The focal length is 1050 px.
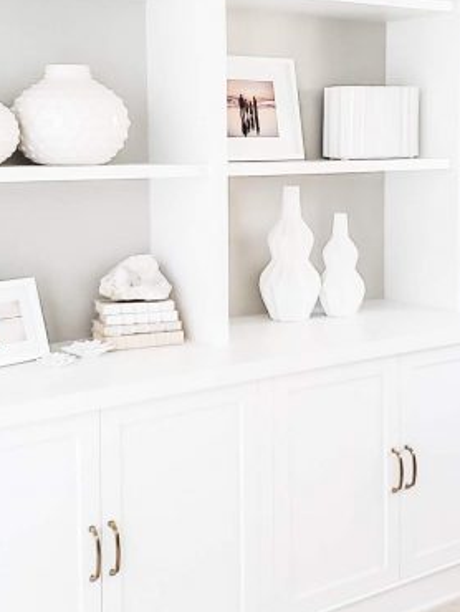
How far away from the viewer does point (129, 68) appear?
2.96m

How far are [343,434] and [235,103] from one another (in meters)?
1.01

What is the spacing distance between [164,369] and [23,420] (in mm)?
425

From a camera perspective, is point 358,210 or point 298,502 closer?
point 298,502

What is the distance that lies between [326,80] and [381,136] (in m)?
0.29

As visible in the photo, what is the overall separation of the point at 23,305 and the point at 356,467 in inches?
40.1

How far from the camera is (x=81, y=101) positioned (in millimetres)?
2597

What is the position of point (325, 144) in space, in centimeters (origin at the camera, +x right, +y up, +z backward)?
(30, 51, -333)

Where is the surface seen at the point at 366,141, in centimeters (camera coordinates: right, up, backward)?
(42, 51, -325)

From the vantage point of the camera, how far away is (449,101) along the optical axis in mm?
3338

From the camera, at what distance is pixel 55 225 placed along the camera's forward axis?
2.88 m

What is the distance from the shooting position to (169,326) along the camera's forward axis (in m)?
2.89

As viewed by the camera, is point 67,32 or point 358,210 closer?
point 67,32

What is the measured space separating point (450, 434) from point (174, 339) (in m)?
0.91

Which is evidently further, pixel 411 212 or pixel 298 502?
pixel 411 212

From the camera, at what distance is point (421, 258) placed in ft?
11.5

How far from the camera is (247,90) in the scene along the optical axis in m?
3.14

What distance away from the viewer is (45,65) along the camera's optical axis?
110 inches

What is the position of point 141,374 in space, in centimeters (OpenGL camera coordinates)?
(-21, -16, -256)

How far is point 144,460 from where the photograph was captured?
253cm

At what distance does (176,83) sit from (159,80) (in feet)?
0.27
